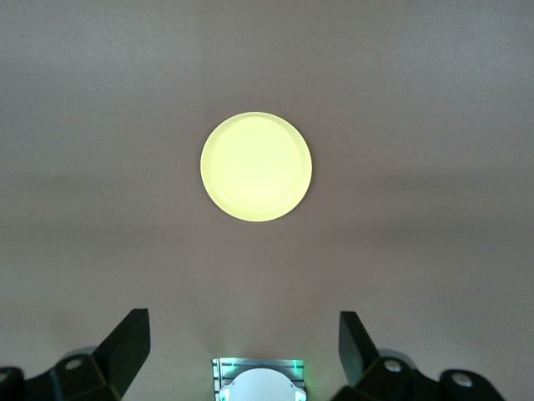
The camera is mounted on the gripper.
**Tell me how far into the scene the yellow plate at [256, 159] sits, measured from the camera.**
54.8cm

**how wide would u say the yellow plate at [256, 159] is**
18.6cm

